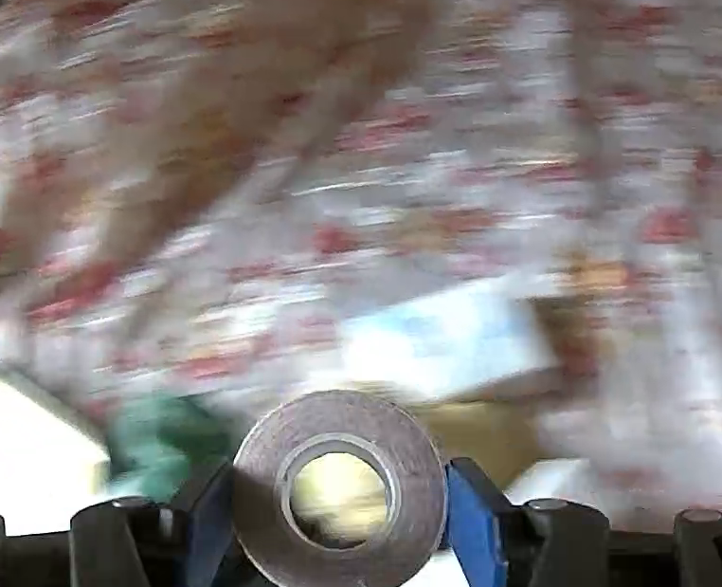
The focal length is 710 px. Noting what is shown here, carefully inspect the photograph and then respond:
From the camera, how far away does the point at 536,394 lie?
29.2cm

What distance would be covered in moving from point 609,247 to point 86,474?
266 millimetres

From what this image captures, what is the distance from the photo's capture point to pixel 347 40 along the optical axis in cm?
44.9

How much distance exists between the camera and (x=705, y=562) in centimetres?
7.5

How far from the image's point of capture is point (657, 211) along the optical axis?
1.071 ft

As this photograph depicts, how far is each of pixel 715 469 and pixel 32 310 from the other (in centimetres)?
35.5

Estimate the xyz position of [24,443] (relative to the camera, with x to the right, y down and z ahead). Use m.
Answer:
(-0.169, 0.075, 0.322)

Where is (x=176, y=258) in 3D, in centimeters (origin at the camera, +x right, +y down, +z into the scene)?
(-10.0, -1.9, 37.5)

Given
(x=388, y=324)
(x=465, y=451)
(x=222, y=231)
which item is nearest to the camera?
(x=465, y=451)

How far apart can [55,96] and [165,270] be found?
0.418ft

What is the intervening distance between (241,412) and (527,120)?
221 mm

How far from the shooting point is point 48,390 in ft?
1.123

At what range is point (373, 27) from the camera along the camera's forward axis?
1.502 feet

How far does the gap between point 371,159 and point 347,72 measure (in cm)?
7.8

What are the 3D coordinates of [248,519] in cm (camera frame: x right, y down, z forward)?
(-2.0, 4.1, 12.3)

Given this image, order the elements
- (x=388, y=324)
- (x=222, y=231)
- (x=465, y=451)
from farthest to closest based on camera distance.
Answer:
(x=222, y=231) > (x=388, y=324) > (x=465, y=451)

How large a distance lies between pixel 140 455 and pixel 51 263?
18.2cm

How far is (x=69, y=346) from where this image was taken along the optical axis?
13.89 inches

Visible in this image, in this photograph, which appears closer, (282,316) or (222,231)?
(282,316)

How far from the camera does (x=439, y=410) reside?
26.5cm

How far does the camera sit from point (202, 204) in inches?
15.52

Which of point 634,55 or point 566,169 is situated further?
point 634,55

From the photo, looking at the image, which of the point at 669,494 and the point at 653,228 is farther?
the point at 653,228
